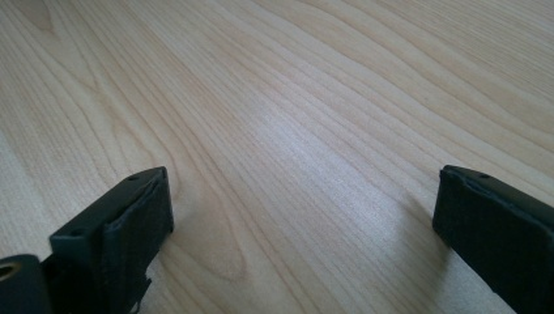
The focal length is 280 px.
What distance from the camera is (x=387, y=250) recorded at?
0.309ft

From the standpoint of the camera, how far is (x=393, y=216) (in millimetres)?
100

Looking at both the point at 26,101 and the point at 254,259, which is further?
the point at 26,101

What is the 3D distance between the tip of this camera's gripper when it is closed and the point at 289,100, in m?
0.034

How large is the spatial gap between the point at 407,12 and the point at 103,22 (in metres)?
0.158

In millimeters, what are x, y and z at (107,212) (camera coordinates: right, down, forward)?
(-35, 11, 59)

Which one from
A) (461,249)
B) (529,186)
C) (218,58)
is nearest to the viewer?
(461,249)

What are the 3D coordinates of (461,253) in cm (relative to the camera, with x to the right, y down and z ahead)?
(5.6, 2.9, 8.5)

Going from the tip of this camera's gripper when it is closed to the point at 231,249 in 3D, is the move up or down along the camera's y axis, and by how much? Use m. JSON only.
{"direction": "down", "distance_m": 0.022}

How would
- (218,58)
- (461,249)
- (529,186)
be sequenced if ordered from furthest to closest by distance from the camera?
(218,58)
(529,186)
(461,249)

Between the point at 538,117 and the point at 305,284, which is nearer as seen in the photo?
the point at 305,284

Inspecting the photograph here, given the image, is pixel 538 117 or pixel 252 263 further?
pixel 538 117

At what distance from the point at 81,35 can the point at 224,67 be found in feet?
0.246

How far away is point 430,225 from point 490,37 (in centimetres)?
10.9

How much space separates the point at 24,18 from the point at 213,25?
9.7cm

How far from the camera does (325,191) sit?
0.340ft

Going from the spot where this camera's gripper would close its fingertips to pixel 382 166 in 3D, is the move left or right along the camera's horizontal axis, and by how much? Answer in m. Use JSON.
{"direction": "right", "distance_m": 0.032}

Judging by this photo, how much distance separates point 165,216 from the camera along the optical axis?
0.263ft

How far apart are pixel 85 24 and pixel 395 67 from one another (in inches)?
6.10

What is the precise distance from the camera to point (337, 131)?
0.378ft

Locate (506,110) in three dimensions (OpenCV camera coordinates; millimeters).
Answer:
(99, -20, 121)

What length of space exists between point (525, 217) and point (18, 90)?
0.182m

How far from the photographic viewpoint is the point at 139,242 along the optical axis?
66 mm

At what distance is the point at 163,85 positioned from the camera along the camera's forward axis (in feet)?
0.409

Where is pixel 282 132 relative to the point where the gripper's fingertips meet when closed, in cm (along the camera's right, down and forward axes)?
(-0.6, -1.8, 0.2)

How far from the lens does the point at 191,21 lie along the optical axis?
0.144 metres

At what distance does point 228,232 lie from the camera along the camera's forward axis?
0.096 meters
